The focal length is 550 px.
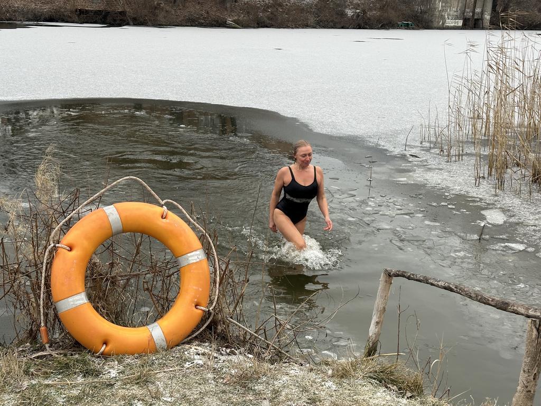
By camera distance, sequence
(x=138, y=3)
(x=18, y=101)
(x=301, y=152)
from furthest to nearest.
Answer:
(x=138, y=3) → (x=18, y=101) → (x=301, y=152)

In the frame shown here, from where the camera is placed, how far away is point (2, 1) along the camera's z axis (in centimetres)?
2538

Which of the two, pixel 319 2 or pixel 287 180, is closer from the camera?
pixel 287 180

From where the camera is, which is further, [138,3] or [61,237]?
[138,3]

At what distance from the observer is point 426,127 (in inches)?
383

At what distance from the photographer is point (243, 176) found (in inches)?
288

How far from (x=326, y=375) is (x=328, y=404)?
270 millimetres

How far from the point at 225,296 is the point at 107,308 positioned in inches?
29.7

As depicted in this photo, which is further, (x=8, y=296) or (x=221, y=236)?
(x=221, y=236)

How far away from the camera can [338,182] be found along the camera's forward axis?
7227 millimetres

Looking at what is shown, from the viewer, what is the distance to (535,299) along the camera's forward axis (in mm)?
4461

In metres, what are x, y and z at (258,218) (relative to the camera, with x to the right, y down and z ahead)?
(-0.13, 0.17, 6.11)

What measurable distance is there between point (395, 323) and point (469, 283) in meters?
0.95

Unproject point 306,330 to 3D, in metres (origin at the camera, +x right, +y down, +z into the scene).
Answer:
(0.23, 0.84, 3.61)

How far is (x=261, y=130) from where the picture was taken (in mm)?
9688

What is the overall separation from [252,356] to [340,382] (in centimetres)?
57

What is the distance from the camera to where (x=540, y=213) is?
628 centimetres

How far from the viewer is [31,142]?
8344 millimetres

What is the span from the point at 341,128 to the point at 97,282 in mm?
7174

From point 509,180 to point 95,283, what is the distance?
5877 mm

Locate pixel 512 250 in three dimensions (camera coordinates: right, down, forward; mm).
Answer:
(2380, 465, 5387)

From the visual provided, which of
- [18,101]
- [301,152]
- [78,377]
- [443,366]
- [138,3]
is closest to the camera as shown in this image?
[78,377]

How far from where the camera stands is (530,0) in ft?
102
